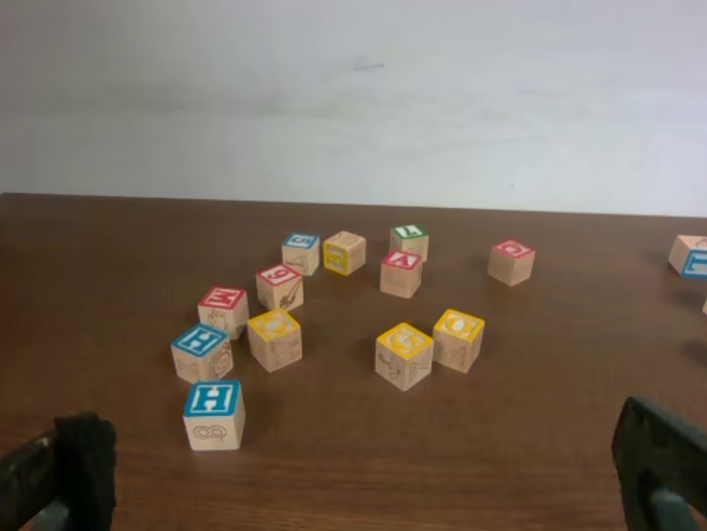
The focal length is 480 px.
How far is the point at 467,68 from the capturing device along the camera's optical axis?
1.778 ft

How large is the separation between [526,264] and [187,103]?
44.0 centimetres

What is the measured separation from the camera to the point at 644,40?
0.512 metres

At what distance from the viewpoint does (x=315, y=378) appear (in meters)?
0.350

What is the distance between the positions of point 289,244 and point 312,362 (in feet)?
0.471

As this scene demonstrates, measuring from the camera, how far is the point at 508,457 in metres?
0.292

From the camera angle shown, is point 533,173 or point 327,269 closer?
point 327,269

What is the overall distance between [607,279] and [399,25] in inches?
13.60

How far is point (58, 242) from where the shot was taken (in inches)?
21.20

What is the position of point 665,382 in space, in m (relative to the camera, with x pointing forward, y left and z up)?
(0.348, -0.227, -0.086)

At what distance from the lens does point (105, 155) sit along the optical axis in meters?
0.633

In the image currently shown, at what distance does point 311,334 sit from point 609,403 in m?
0.225

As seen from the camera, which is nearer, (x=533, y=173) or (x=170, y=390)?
(x=170, y=390)

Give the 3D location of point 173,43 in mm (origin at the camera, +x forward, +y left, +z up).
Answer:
(553, 211, 258)

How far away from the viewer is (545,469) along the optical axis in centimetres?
28.5

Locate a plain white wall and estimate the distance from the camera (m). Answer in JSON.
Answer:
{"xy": [349, 89], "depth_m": 0.565}

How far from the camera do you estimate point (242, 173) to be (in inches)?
24.84

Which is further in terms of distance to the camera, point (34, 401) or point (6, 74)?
point (6, 74)
